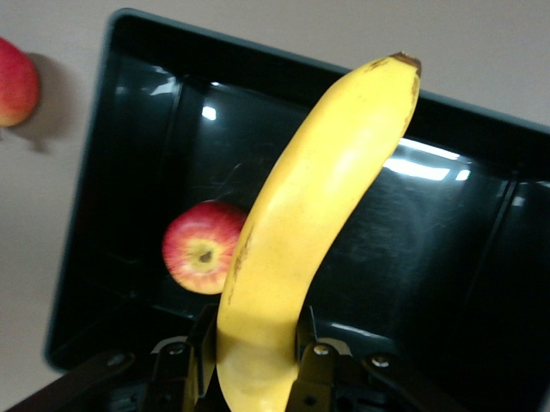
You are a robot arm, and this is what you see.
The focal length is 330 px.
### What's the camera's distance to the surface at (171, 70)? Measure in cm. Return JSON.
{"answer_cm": 27.4}

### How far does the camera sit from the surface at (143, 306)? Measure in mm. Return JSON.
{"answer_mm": 316}

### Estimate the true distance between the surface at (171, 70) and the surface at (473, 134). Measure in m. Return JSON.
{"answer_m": 0.234}

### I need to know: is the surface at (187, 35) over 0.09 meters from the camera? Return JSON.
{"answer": true}

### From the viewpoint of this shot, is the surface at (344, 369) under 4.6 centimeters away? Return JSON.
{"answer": false}

